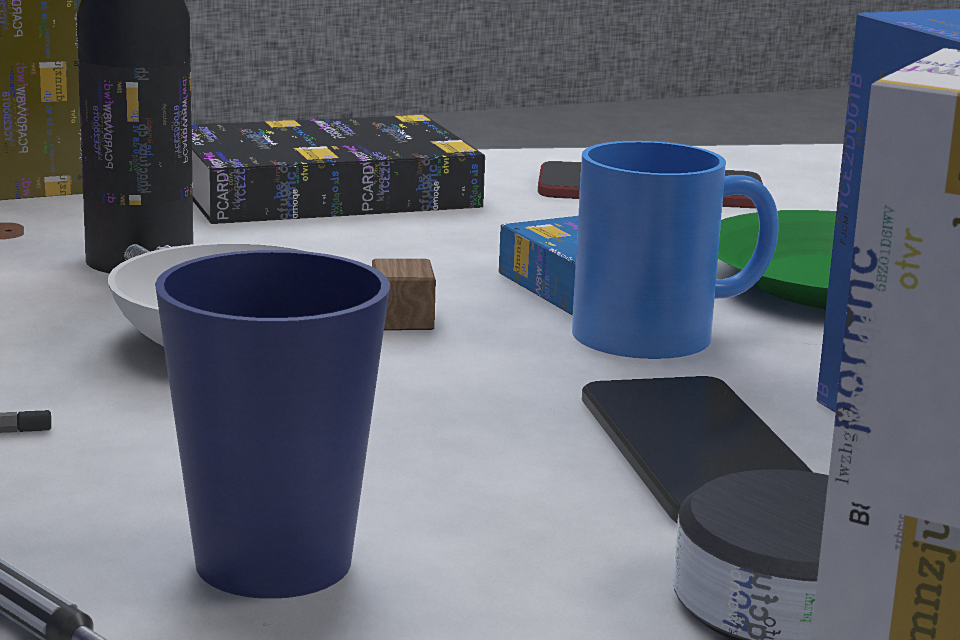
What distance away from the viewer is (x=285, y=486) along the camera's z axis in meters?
0.602

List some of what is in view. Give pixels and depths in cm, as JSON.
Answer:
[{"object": "book", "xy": [332, 168], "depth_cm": 108.6}, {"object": "block", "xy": [409, 293], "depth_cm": 89.0}]

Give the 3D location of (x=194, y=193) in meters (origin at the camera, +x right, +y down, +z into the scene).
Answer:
(-0.181, -0.080, 1.121)

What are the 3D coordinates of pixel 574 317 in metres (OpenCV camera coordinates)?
(0.048, -0.001, 0.895)

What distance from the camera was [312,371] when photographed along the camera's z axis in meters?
0.587

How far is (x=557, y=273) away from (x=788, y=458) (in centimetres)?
23.3

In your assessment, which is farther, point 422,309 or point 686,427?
point 422,309

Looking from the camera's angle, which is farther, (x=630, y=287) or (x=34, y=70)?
(x=34, y=70)

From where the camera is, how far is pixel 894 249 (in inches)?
17.68

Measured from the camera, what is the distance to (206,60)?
14.002 feet

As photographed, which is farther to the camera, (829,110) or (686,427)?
(829,110)

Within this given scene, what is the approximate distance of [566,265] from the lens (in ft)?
3.042

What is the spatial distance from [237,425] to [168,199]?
0.393 metres

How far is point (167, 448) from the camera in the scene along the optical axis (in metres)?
0.743

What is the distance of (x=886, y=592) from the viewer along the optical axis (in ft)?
1.560

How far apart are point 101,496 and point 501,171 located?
57.7 cm

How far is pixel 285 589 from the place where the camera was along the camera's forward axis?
0.620m

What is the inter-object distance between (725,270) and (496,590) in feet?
1.400
